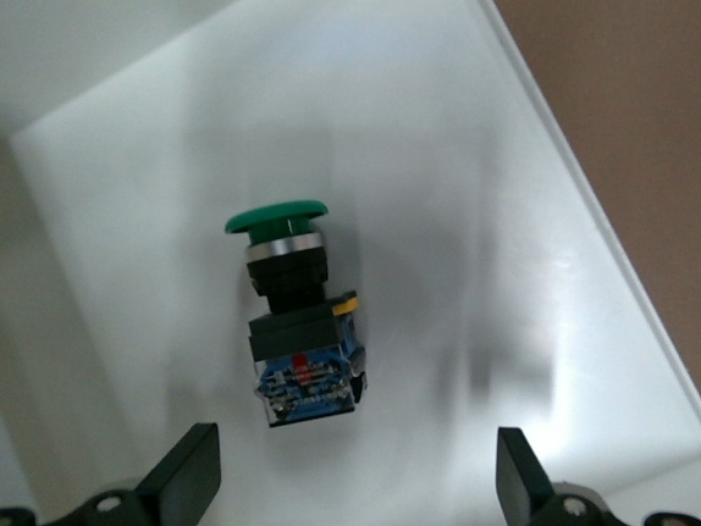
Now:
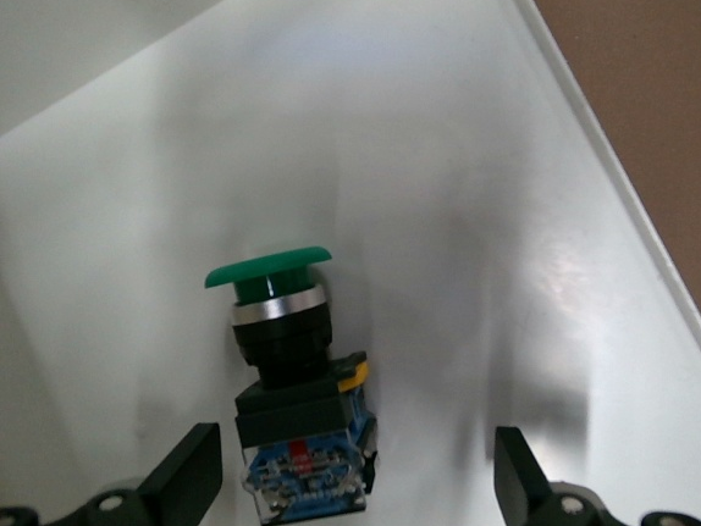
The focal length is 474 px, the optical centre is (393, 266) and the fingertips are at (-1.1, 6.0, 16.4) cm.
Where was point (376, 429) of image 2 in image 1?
[364, 355]
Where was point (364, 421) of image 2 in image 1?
[354, 347]
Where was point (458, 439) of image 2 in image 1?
[439, 372]
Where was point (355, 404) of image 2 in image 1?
[347, 330]
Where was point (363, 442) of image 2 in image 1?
[353, 360]
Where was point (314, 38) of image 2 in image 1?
[317, 32]
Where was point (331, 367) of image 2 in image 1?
[327, 298]
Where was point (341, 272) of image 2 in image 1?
[336, 229]
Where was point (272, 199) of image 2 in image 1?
[278, 166]
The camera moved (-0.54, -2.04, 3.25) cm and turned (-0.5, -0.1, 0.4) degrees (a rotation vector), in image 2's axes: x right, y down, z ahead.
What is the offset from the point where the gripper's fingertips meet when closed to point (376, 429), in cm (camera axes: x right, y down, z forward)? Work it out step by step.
In image 1: (364, 355)
Lens distortion: small
Corrected for the turn = (364, 355) rotated by (0.5, 0.1, -0.4) degrees = (365, 351)
Disparity in y = 351 - 429 = -78 px
Pixels from centre = 351 - 266 = 85 px
Depth = (focal length · move down - pixels from centre · move ahead) / disparity = (474 · (-2.04) - 85 · 3.25) / (-78) = (-966.96 - 276.25) / (-78) = -1243.21 / (-78) = 15.9 cm
Right of the camera = (x - centre x) · depth / focal length = (376 - 393) · 15.9 / 474 = -0.6 cm
Down from the camera = (y - centre y) · depth / focal length = (429 - 266) · 15.9 / 474 = 5.5 cm
Offset = (right, down, depth) - fingertips = (-0.6, 5.5, 15.9) - (-1.1, 6.0, 16.4) = (0.5, -0.5, -0.5) cm
Would closing now pinch that exact spot? yes
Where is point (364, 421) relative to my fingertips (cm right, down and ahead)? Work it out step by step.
In image 1: (354, 347)
Lens distortion: small
Corrected for the turn = (354, 347) rotated by (0.5, 0.1, -0.4) degrees = (355, 343)
Disparity in y = 343 - 421 = -78 px
Pixels from centre = 343 - 266 = 77 px
Depth = (focal length · move down - pixels from centre · move ahead) / disparity = (474 · (-2.04) - 77 · 3.25) / (-78) = (-966.96 - 250.25) / (-78) = -1217.21 / (-78) = 15.6 cm
Right of the camera = (x - centre x) · depth / focal length = (364 - 393) · 15.6 / 474 = -1.0 cm
Down from the camera = (y - centre y) · depth / focal length = (421 - 266) · 15.6 / 474 = 5.1 cm
Offset = (right, down, depth) - fingertips = (-1.0, 5.1, 15.6) - (-1.1, 6.0, 16.4) = (0.1, -0.9, -0.8) cm
Would closing now pinch that exact spot? yes
